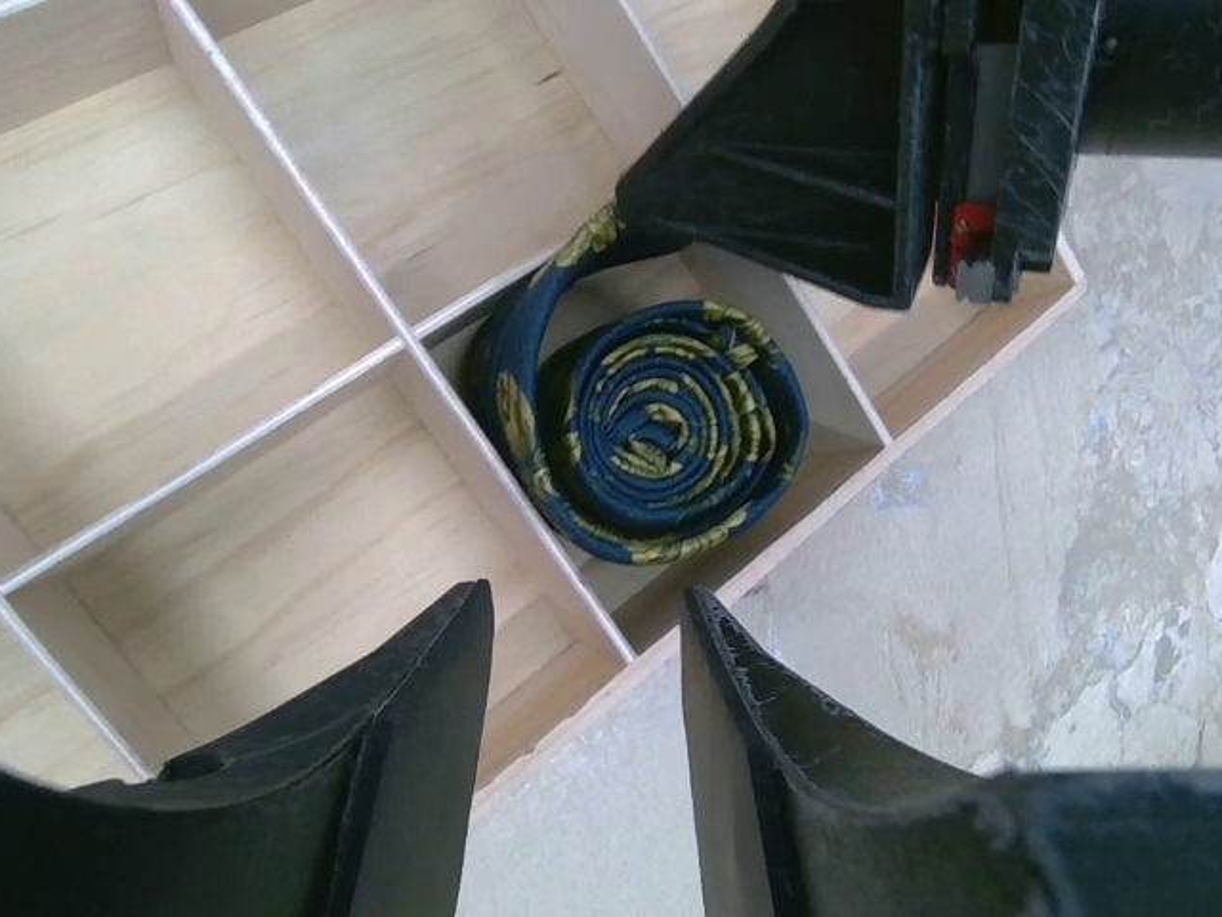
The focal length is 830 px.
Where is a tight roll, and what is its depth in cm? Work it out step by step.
Location: (646, 430)
Edge pixels: (524, 287), (751, 525)
Size in the image = sqrt((751 - 524)**2 + (525 - 287)**2) = 329 px
Physical size ~ 9.4 cm
Distance from the camera = focal length * physical size / size in the image = 830 * 9.4 / 329 = 23.7 cm
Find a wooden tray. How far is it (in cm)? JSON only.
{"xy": [178, 214], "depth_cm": 23.7}
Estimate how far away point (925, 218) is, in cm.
16.1
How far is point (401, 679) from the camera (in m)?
0.096
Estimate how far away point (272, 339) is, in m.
0.245
